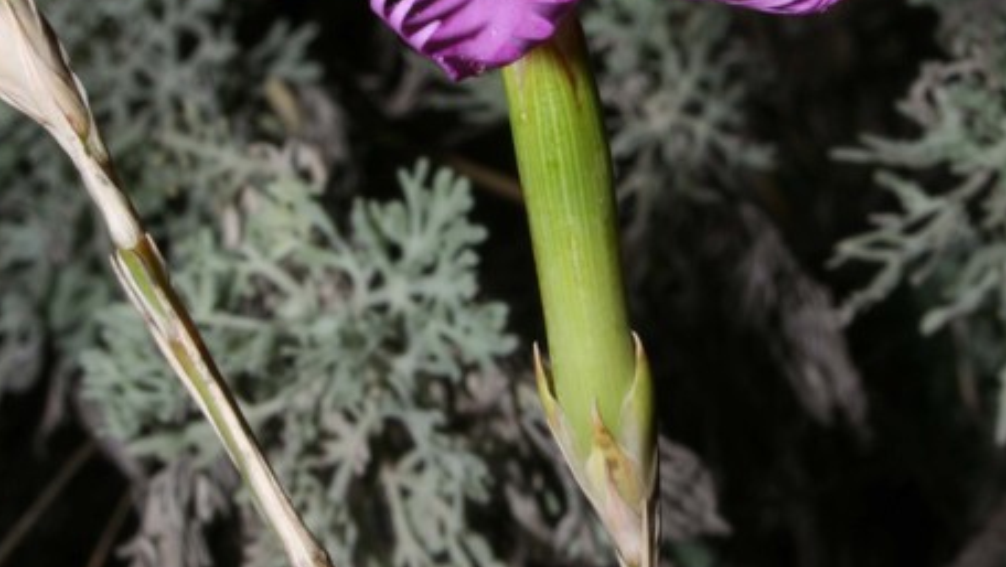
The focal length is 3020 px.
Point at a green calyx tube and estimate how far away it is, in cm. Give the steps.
Position in the image: (581, 283)
Edges: (546, 45), (634, 561)
Apparent size = √((634 − 546)² + (561 − 45)²) = 523 px
Physical size ≈ 2.4 cm
Distance from the camera = focal length × physical size ÷ apparent size = 3020 × 2.4 ÷ 523 = 13.9 cm
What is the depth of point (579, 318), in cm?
14.0
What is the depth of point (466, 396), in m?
0.207
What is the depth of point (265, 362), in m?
0.207
